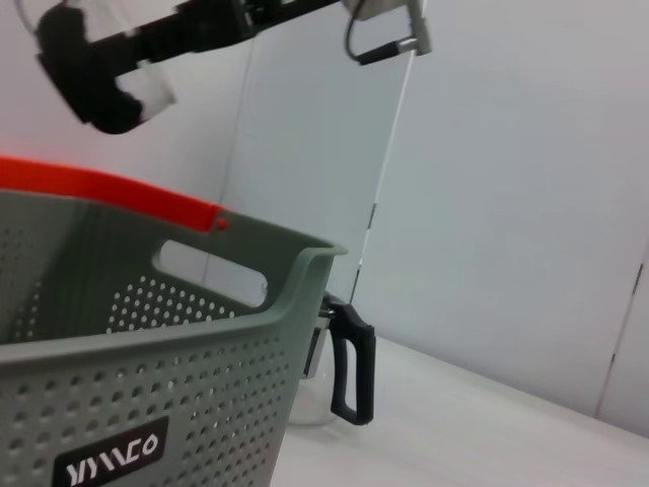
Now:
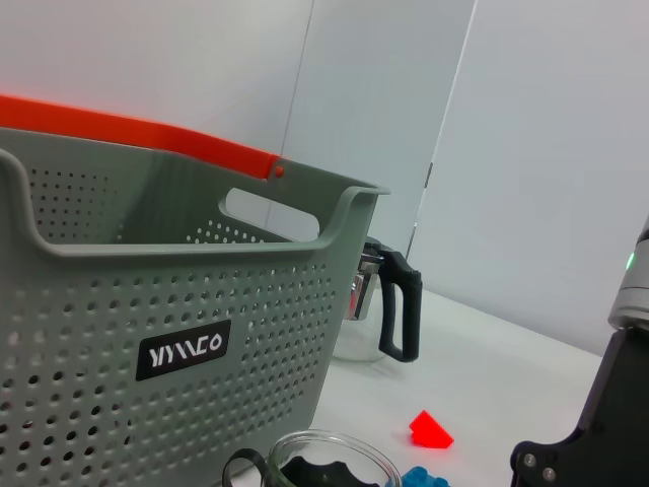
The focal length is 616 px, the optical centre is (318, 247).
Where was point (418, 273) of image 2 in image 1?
[371, 328]
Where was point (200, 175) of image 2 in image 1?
[131, 226]
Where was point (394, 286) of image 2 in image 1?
[346, 342]
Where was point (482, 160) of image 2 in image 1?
[425, 201]
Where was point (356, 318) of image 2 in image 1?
[305, 375]
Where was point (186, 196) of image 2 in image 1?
[114, 249]
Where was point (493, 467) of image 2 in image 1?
out of view
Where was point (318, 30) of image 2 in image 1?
[260, 69]
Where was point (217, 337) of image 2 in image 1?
[152, 438]
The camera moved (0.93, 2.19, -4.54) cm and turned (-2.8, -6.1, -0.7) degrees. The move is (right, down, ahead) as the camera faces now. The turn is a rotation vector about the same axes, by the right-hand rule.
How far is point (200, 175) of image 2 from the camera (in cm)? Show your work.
In image 1: (131, 226)
Lens distortion: small
Corrected for the turn = (131, 226) rotated by (2.8, 6.1, 0.7) degrees = (201, 195)
Parallax in y = 195 - 175 = 20 px
Pixels from centre = 195 - 247 = -52 px
Depth = (focal length * move down - pixels from centre * move ahead) / parallax = (616 * 2.19 - (-52) * (-4.54)) / 20 = (1349.04 - 236.08) / 20 = 1112.96 / 20 = 55.6 cm
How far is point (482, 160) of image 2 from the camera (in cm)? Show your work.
In image 1: (425, 201)
Lens distortion: small
Corrected for the turn = (425, 201) rotated by (2.8, 6.1, 0.7) degrees = (496, 171)
Parallax in x = 496 - 482 = 14 px
Pixels from centre = 496 - 318 = 178 px
Depth = (focal length * move right - pixels from centre * move ahead) / parallax = (616 * 0.93 - 178 * (-4.54)) / 14 = (572.88 - (-808.12)) / 14 = 1381 / 14 = 98.6 cm
